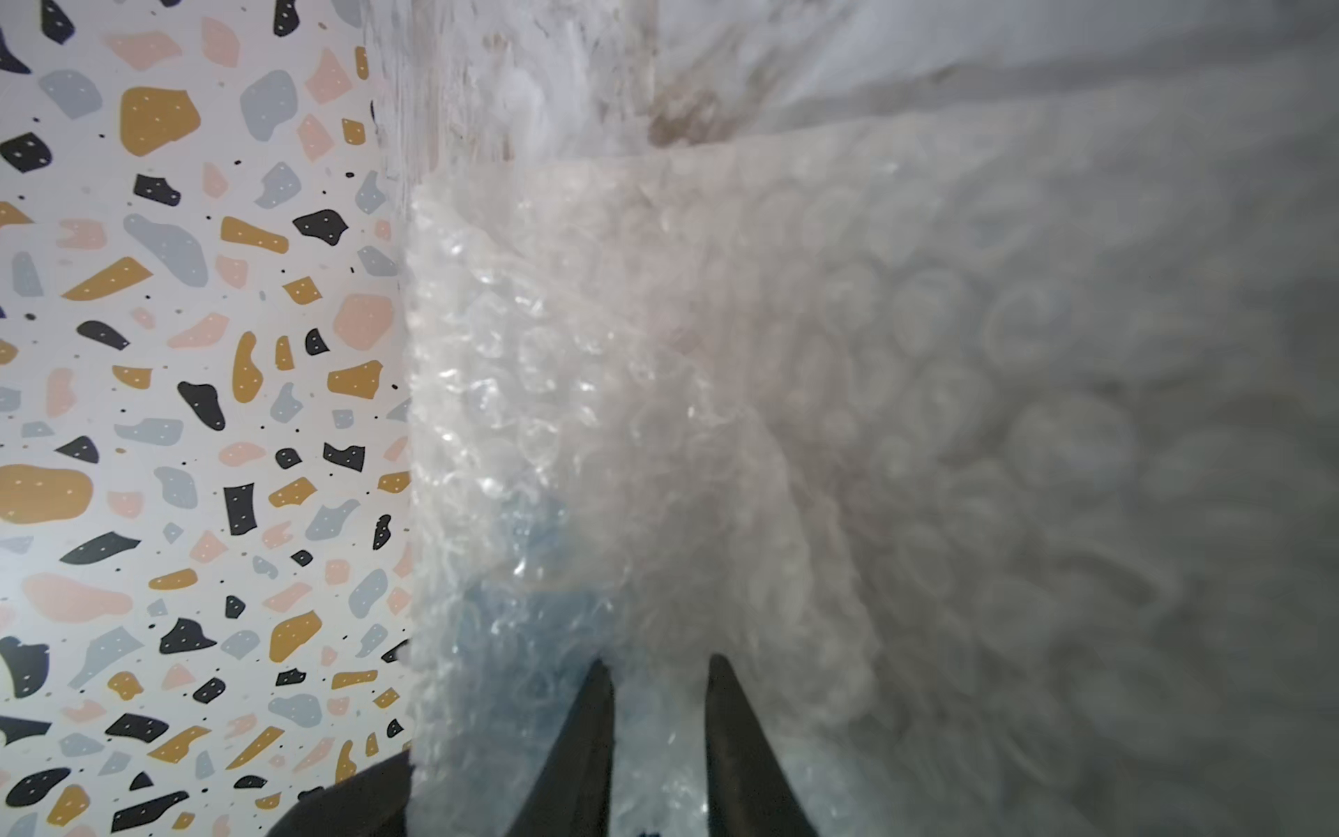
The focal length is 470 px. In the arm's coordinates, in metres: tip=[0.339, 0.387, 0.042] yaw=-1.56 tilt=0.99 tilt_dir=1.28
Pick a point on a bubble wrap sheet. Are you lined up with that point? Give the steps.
Bubble wrap sheet: at (876, 405)
Spot straight below the gripper: (742, 642)
Error right in the image ~ 0.027 m
Error up in the image ~ 0.056 m
Image right, in the arm's axes = (cos(yaw), sin(yaw)) = (cos(-1.56), sin(-1.56)) = (0.011, -1.000)
Image up, in the arm's axes = (-sin(yaw), cos(yaw)) = (1.000, 0.011)
Move = error right * image right + error up * image up = 0.027 * (0.011, -1.000) + 0.056 * (1.000, 0.011) = (0.056, -0.026) m
Goal = tip + move = (0.339, 0.387) + (0.056, -0.026) = (0.395, 0.361) m
Length of the move = sqrt(0.056**2 + (-0.026)**2) = 0.062 m
Lined up (within 0.02 m)? 0.062 >= 0.02, so no
